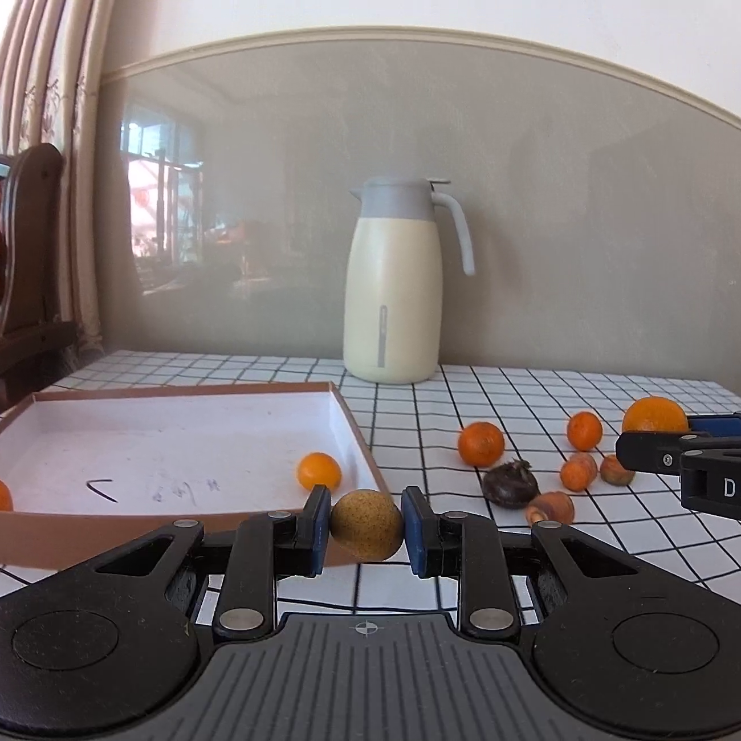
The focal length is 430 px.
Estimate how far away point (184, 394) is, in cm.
39.8
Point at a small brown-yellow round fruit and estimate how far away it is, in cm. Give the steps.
Pixel: (365, 523)
Edges: (366, 489), (366, 560)
Apparent size = 560 − 489 = 71 px
Real size ≈ 2.3 cm
Depth = focal length × real size ÷ apparent size = 430 × 2.3 ÷ 71 = 13.9 cm
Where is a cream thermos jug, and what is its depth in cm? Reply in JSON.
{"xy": [394, 292], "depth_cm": 52.4}
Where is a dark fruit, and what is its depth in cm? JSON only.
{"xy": [511, 484], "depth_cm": 30.1}
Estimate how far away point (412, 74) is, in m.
0.54
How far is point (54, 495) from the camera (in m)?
0.27
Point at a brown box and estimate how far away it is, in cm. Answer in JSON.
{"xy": [96, 469], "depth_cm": 31.8}
